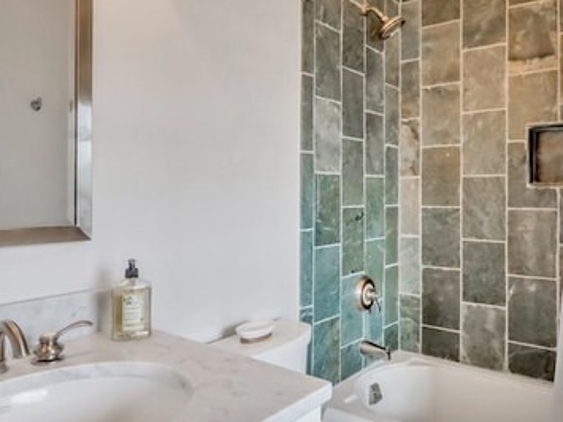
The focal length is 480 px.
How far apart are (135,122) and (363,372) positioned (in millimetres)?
1458

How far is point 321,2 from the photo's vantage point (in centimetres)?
185

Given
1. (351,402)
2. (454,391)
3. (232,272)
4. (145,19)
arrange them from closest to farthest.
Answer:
(145,19)
(232,272)
(351,402)
(454,391)

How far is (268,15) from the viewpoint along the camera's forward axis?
162 cm

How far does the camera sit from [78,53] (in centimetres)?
107

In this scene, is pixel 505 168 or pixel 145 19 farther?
pixel 505 168

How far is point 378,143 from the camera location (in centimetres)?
225

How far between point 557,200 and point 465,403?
949 mm

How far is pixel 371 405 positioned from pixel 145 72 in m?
1.60

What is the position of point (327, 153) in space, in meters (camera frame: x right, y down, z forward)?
(0.18, -0.23, 1.91)

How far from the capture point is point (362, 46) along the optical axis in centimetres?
211

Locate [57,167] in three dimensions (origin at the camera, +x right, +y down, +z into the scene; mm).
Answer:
(-499, -98, 1059)

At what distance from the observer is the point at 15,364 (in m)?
0.93

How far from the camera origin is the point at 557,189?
79.9 inches

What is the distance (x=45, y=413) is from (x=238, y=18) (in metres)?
1.19

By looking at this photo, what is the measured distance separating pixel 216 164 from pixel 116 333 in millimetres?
578

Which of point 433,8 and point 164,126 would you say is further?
point 433,8

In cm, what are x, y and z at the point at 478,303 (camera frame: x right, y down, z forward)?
(89, 42, 224)

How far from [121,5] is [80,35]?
0.49 ft

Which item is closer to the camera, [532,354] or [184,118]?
[184,118]

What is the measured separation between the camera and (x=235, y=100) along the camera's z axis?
1495mm

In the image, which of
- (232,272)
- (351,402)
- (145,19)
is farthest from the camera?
(351,402)

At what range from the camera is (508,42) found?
6.91 ft
